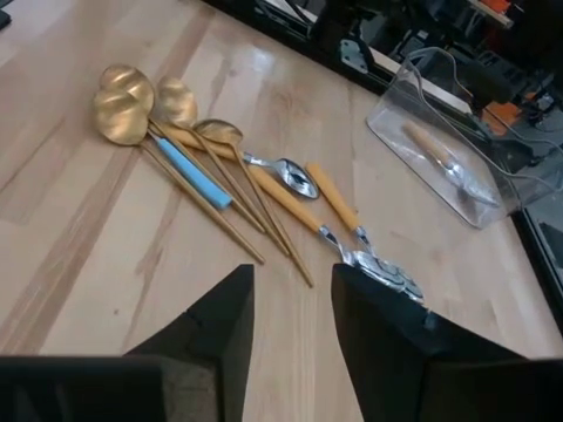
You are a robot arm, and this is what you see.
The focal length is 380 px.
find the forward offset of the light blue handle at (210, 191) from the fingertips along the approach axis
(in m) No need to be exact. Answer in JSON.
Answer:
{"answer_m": 0.23}
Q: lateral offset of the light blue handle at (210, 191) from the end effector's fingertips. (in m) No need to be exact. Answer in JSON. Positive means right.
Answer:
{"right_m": -0.05}
